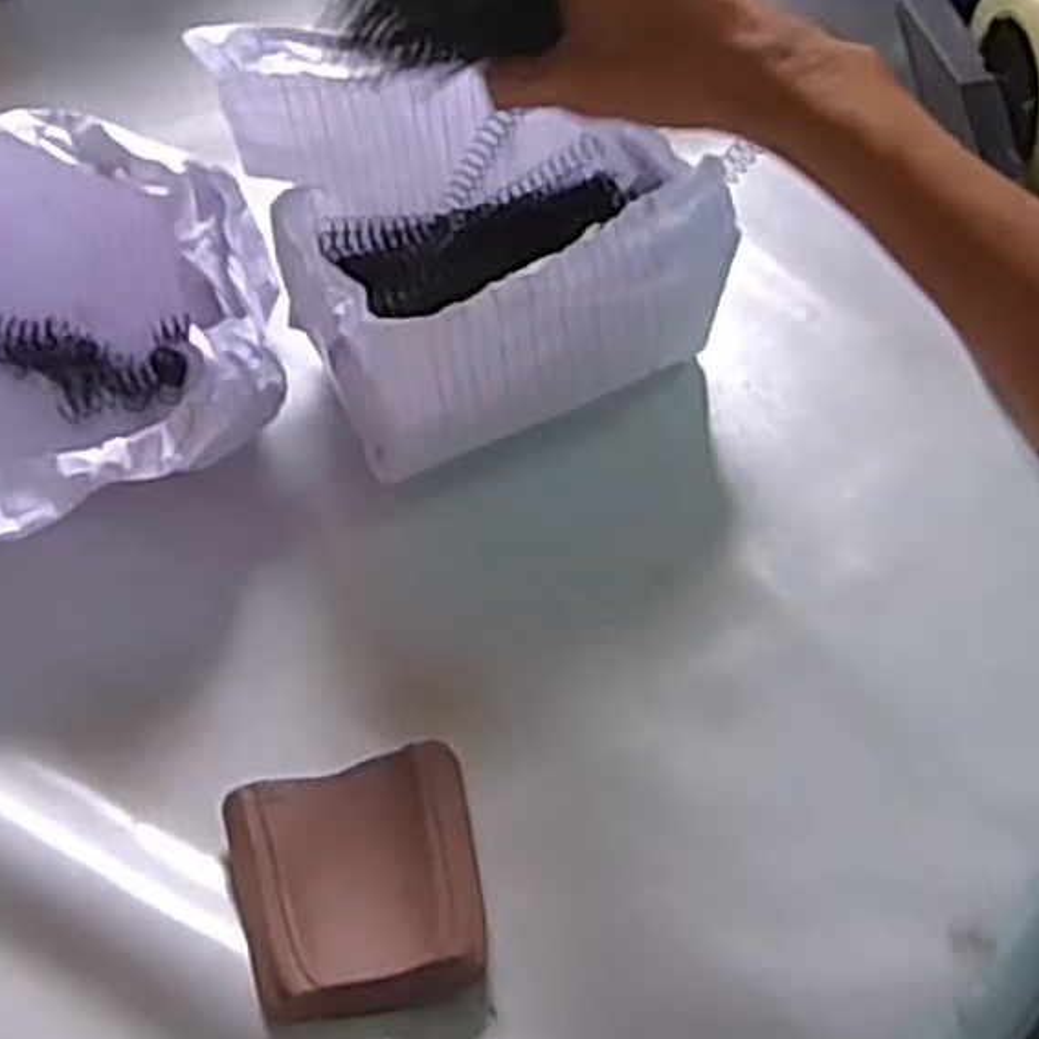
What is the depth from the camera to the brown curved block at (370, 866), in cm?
48.3
